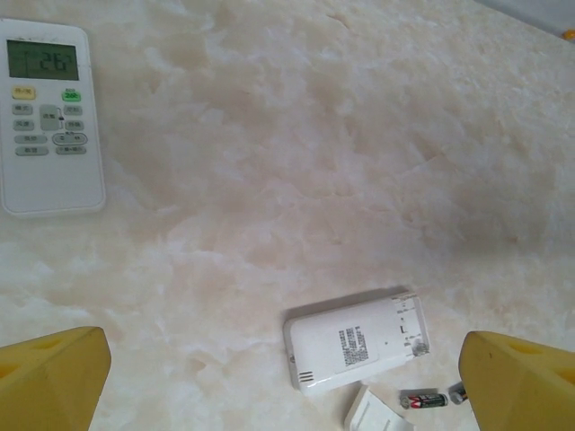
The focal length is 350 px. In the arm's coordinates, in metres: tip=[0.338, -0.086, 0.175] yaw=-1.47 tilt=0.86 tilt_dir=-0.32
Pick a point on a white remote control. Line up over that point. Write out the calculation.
White remote control: at (50, 166)
Going straight down, the gripper lands at: (180, 337)
Offset right in the image ≈ -0.089 m
Offset up in the image ≈ 0.100 m
Image right, in the arm's axes = (cos(yaw), sin(yaw)) = (cos(-1.47), sin(-1.47)) = (0.101, -0.995)
Image up, in the arm's axes = (-sin(yaw), cos(yaw)) = (0.995, 0.101)
Move = offset right * image right + offset up * image up = -0.089 * (0.101, -0.995) + 0.100 * (0.995, 0.101) = (0.091, 0.099) m
Goal = tip + move = (0.338, -0.086) + (0.091, 0.099) = (0.429, 0.013) m
Distance to move = sqrt(0.091^2 + 0.099^2) = 0.134 m
Already lined up (within 0.02 m)? 0.134 >= 0.02, so no
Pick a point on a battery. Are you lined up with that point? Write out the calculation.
Battery: at (429, 400)
Going straight down, the gripper lands at: (180, 337)
Offset right in the image ≈ 0.202 m
Offset up in the image ≈ -0.050 m
Image right, in the arm's axes = (cos(yaw), sin(yaw)) = (cos(-1.47), sin(-1.47)) = (0.101, -0.995)
Image up, in the arm's axes = (-sin(yaw), cos(yaw)) = (0.995, 0.101)
Move = offset right * image right + offset up * image up = 0.202 * (0.101, -0.995) + (-0.050) * (0.995, 0.101) = (-0.029, -0.206) m
Goal = tip + move = (0.338, -0.086) + (-0.029, -0.206) = (0.309, -0.292) m
Distance to move = sqrt((-0.029)^2 + (-0.206)^2) = 0.208 m
Lined up (within 0.02 m)? 0.208 >= 0.02, so no
